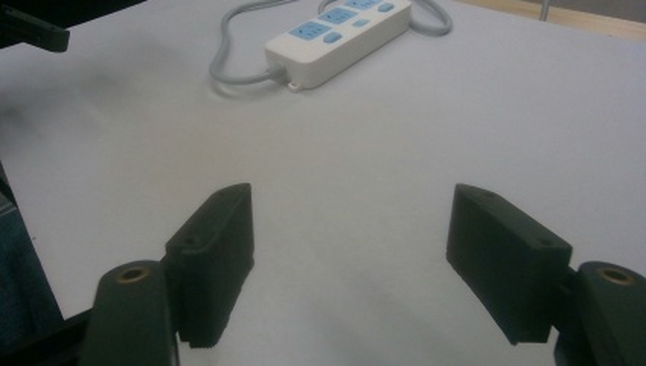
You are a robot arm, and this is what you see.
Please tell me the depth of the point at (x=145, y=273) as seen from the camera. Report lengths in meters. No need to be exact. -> Seen from the camera, the point at (x=145, y=273) lies at a depth of 0.06 m.
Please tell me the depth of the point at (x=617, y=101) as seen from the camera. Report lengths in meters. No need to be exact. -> Seen from the camera, the point at (x=617, y=101) lies at a depth of 0.27 m.
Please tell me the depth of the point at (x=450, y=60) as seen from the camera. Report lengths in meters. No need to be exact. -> Seen from the camera, the point at (x=450, y=60) lies at a depth of 0.33 m.
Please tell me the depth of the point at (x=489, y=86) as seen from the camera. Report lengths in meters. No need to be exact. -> Seen from the camera, the point at (x=489, y=86) lies at a depth of 0.30 m.
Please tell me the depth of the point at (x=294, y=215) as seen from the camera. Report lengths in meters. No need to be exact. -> Seen from the camera, the point at (x=294, y=215) lies at a depth of 0.23 m.
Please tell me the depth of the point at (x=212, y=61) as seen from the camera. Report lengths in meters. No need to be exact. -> Seen from the camera, the point at (x=212, y=61) lies at a depth of 0.37 m.
